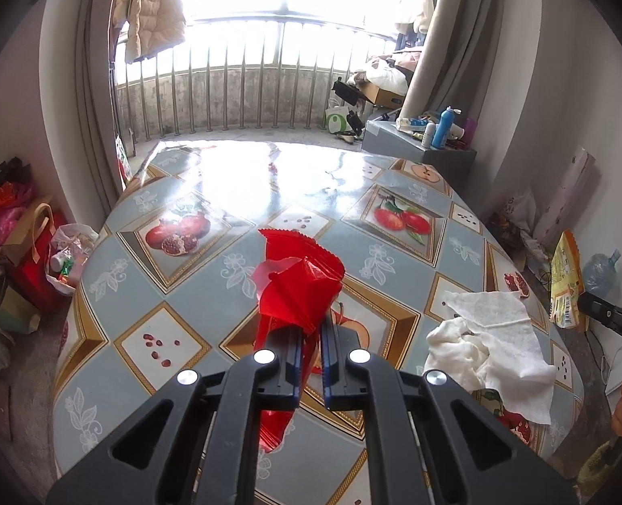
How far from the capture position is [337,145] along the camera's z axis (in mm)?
1773

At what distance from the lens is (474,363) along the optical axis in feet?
0.520

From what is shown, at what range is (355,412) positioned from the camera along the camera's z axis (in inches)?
6.09

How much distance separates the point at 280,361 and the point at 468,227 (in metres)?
0.389

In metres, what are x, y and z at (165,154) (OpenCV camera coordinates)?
(-0.303, -0.201, 0.420)

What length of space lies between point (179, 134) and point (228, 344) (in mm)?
2242

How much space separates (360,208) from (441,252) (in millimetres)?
128

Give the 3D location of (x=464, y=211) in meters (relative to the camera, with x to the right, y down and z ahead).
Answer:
(0.279, -0.074, 0.383)

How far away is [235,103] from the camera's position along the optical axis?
1764mm

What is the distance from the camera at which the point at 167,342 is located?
17.2 cm

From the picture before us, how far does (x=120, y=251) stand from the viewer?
228 mm

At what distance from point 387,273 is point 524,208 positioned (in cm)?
150.6

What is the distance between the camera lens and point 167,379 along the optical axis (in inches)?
5.90

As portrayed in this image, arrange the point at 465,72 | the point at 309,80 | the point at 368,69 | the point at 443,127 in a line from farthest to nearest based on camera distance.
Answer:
the point at 309,80 > the point at 368,69 > the point at 465,72 > the point at 443,127

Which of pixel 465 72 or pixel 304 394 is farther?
pixel 465 72

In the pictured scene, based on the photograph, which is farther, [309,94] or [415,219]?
[309,94]

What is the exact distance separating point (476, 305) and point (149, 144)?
2.349 meters

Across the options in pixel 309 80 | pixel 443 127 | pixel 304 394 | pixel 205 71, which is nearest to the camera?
pixel 304 394

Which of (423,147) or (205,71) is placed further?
(205,71)

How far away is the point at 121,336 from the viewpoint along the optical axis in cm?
16.2

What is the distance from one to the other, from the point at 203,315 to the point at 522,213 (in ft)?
5.534

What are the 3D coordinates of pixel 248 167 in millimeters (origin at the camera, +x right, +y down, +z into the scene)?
(-106, -143, 393)

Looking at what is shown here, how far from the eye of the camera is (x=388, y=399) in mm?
56
